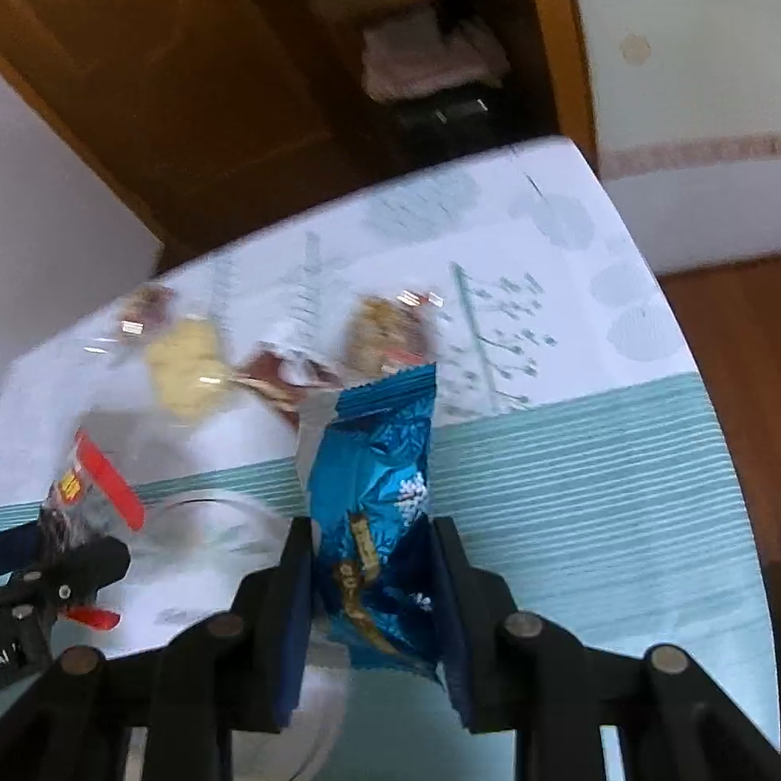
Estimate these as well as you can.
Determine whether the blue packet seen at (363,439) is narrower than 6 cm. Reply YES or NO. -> YES
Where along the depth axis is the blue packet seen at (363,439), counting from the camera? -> About 12.7 cm
